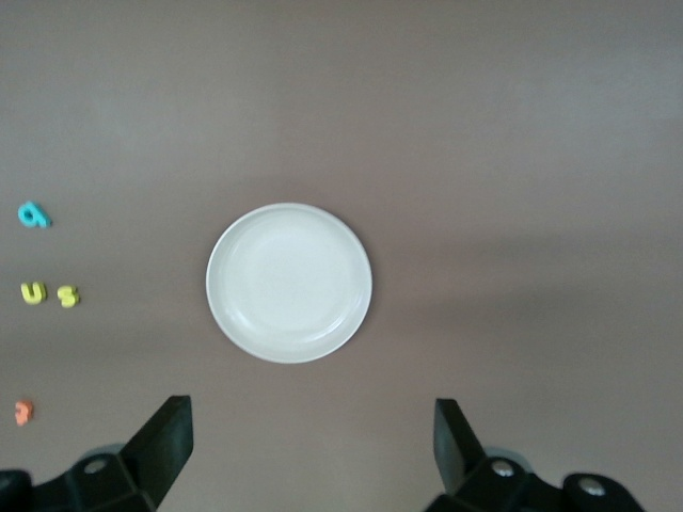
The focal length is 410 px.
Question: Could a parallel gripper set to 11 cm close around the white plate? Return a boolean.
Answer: False

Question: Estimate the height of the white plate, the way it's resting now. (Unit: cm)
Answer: About 1.8 cm

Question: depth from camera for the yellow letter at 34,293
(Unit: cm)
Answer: About 51.6 cm

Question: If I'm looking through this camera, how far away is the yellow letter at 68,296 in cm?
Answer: About 51.5 cm

